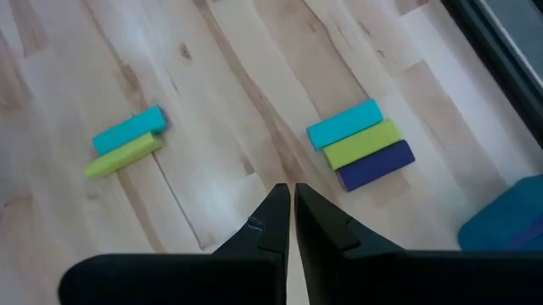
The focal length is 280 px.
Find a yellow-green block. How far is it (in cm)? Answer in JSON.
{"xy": [349, 149], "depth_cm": 27.7}
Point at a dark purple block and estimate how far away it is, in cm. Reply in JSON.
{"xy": [368, 169], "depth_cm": 27.4}
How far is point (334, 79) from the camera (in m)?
0.299
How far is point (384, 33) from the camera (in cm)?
30.4
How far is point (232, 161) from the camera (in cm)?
29.2
